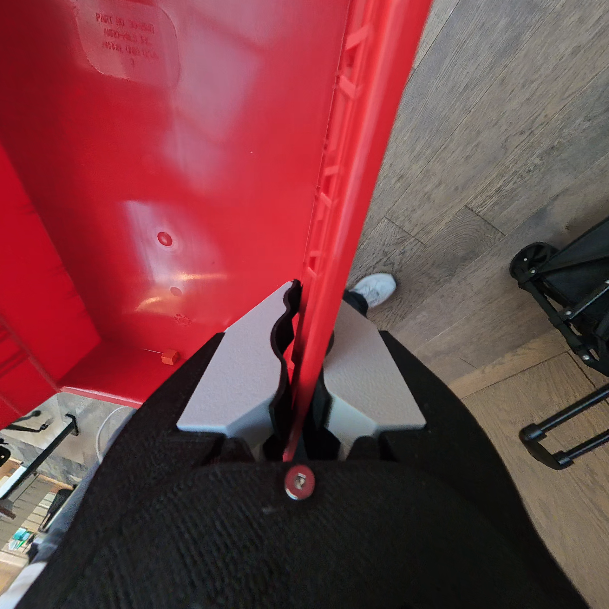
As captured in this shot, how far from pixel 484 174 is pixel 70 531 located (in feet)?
3.030

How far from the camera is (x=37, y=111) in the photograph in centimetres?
13.1

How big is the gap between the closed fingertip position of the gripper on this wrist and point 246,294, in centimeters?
4.9

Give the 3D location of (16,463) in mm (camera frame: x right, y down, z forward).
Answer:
(-3539, 1954, 3145)

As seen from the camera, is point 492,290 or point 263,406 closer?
point 263,406

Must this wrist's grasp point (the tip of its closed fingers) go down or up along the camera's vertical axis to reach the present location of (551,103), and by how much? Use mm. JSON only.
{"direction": "up", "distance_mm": 447}

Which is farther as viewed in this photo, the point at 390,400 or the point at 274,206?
the point at 274,206

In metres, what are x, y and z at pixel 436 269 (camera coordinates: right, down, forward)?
(0.457, -0.121, 0.883)

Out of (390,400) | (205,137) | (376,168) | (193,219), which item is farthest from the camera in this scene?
(193,219)

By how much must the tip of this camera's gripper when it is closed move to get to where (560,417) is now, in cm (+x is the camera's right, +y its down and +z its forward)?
(46.3, 21.7, 30.8)

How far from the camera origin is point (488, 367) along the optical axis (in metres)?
1.079

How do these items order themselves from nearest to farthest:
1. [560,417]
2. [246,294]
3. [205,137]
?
[205,137] < [246,294] < [560,417]

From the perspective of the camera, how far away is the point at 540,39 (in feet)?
1.746

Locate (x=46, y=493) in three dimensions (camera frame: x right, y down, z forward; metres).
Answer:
(-4.285, 3.137, 4.243)

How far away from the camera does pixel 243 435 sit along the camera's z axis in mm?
66

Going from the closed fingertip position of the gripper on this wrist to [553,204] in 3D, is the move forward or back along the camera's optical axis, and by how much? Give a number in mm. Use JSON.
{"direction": "forward", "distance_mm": 547}

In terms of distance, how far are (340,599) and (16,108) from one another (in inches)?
9.12

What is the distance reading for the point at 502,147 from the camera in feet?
2.136

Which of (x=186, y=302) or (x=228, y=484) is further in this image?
(x=186, y=302)

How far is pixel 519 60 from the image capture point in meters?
0.556

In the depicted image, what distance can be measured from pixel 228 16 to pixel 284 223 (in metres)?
0.082

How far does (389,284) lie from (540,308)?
53.3cm

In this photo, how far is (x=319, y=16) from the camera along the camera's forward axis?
0.095 meters

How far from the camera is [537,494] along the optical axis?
742mm

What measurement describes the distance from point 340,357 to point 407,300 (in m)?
0.979

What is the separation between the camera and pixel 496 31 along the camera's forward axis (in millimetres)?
538

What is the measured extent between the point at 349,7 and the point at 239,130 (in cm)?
6.1
